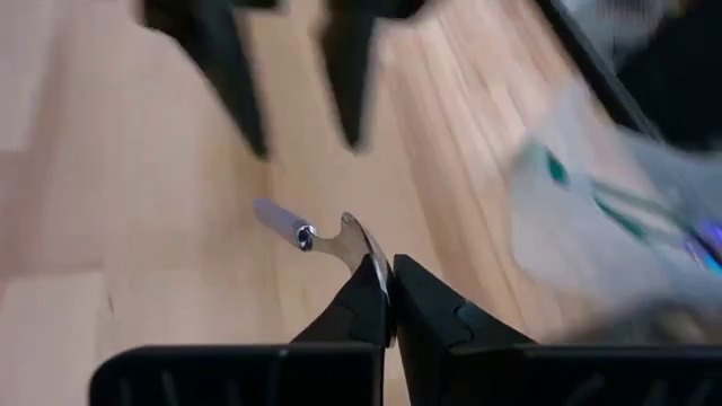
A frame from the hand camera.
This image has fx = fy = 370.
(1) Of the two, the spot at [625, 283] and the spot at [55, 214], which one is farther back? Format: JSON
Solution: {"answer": "spot at [625, 283]"}
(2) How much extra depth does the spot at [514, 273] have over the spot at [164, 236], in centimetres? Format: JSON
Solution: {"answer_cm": 6}
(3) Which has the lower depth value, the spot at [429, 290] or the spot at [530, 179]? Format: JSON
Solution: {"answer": "spot at [429, 290]"}
